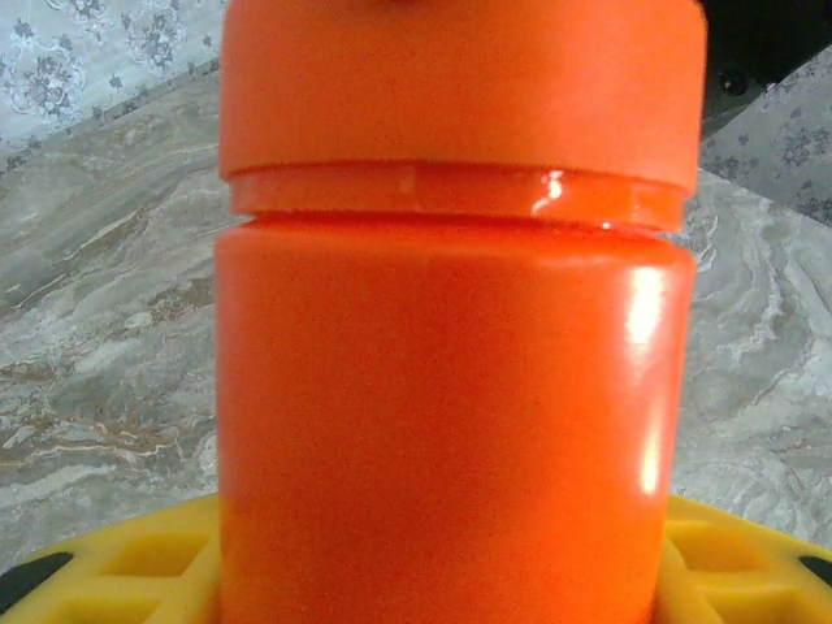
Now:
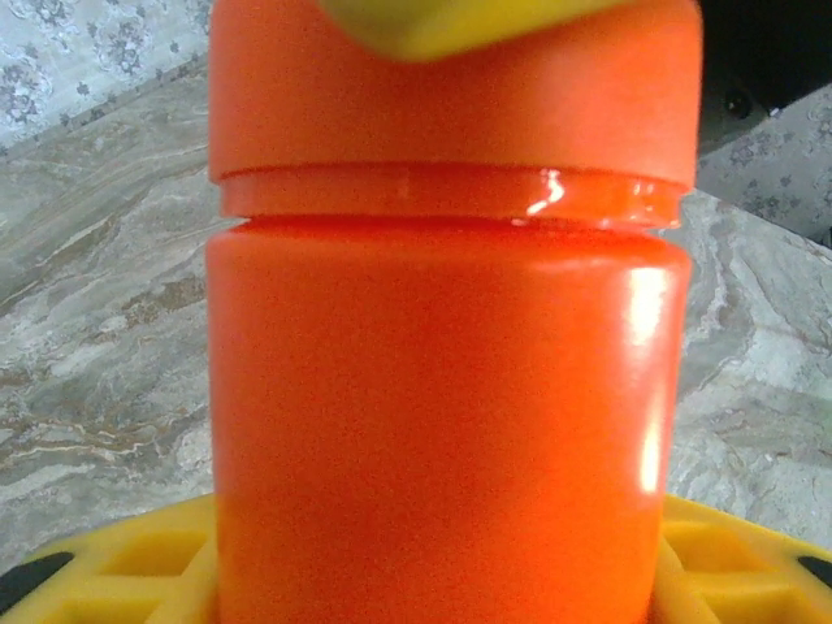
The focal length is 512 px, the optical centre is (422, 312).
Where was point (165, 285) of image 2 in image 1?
[192, 281]
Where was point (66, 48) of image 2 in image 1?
[100, 40]
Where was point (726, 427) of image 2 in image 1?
[783, 445]
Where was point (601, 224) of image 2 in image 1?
moved
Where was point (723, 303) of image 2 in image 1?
[778, 311]
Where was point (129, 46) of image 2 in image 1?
[162, 39]
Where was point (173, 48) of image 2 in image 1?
[206, 42]
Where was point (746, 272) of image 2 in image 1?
[802, 278]
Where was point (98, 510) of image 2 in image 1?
[117, 514]
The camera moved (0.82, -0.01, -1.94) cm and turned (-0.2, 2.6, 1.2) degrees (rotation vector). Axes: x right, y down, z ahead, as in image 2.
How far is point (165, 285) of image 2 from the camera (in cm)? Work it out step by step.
Same point in image 1: (192, 281)
Lens distortion: small
Without the rotation = (192, 281) rotated by (0.2, -2.6, -1.2) degrees = (163, 284)
Parallax in x = 163 − 165 = -2 px, too small to triangulate
Estimated depth ≈ 38.1 cm
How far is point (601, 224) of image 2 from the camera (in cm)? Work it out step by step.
Same point in image 1: it moved, so can't triangulate
Estimated depth ≈ 4.9 cm
